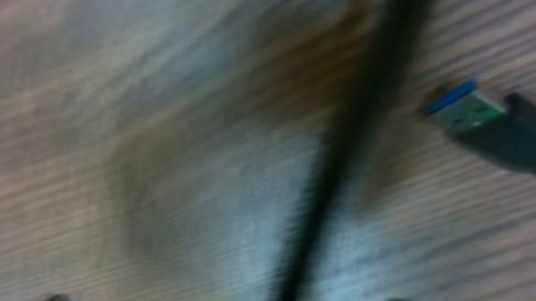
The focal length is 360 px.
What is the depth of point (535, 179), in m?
0.106
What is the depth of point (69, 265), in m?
0.142
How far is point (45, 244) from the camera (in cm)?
13.9
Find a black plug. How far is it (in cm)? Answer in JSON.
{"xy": [512, 132], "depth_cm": 9.6}
